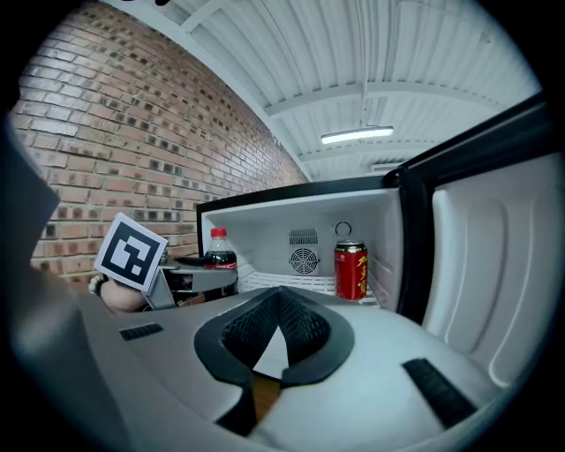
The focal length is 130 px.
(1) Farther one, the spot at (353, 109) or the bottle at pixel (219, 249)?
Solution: The spot at (353, 109).
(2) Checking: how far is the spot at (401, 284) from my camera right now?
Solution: 145 mm.
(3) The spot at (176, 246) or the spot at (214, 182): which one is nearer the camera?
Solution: The spot at (176, 246).
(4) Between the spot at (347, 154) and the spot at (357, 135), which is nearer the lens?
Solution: The spot at (357, 135).
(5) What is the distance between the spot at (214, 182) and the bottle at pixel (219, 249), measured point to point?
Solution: 722 mm.
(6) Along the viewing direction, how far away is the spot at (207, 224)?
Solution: 285 mm.
